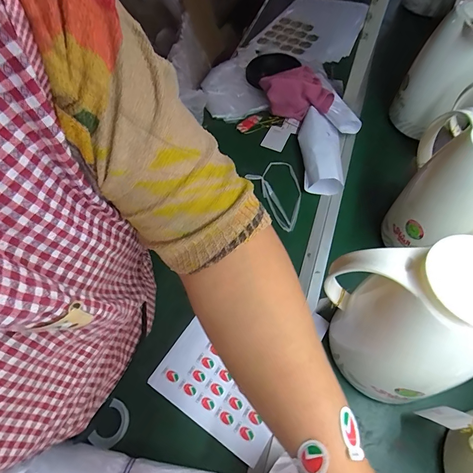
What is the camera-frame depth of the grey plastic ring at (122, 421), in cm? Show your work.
Edge pixels: (124, 403), (96, 447)
True size across the view ≈ 7.2 cm
Size in the image = sqrt((124 - 96)^2 + (447 - 403)^2) = 52 px
Focal length ≈ 330 px
Distance from the camera = focal length * true size / size in the image = 330 * 7.2 / 52 = 45.7 cm
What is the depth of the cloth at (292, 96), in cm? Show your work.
Edge pixels: (270, 111), (332, 92)
True size across the view ≈ 14.7 cm
Size in the image = sqrt((332 - 270)^2 + (111 - 92)^2) = 65 px
Distance from the camera = focal length * true size / size in the image = 330 * 14.7 / 65 = 74.6 cm
